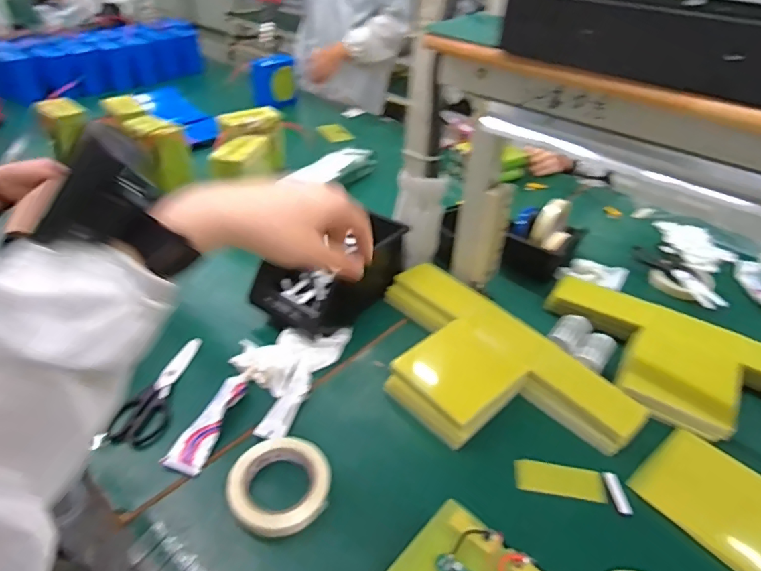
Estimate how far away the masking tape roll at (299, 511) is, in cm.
58.5
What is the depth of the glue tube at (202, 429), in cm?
65.7
